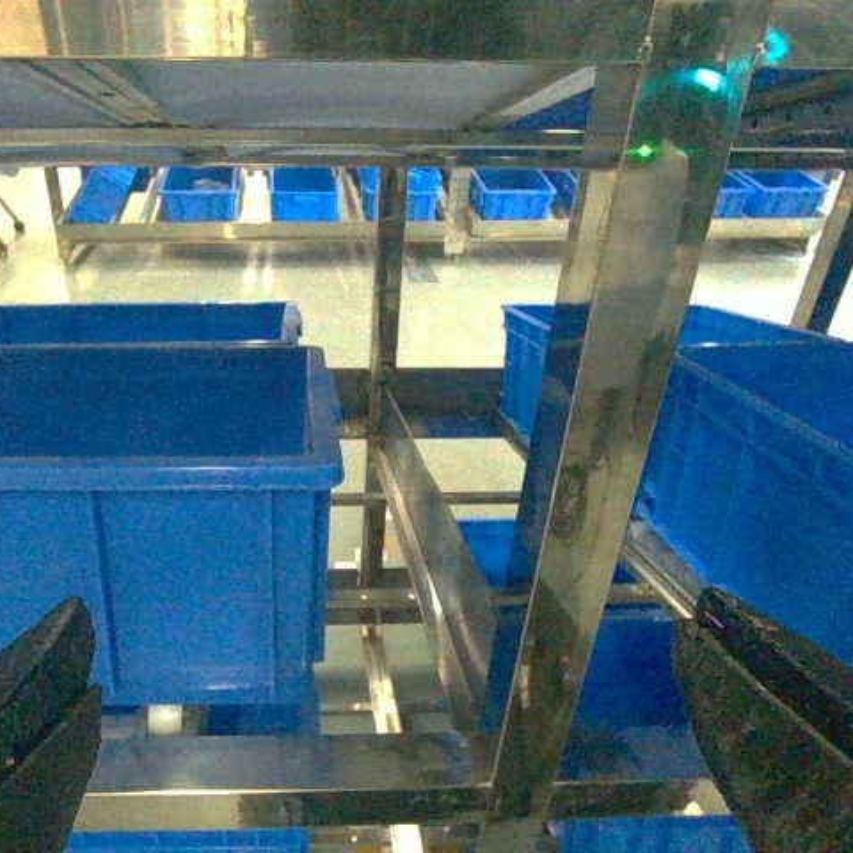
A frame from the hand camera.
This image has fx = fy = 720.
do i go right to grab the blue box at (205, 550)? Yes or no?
no
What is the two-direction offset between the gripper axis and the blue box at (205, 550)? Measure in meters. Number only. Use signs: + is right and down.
[-0.078, 0.188]
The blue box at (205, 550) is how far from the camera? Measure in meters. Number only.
0.406
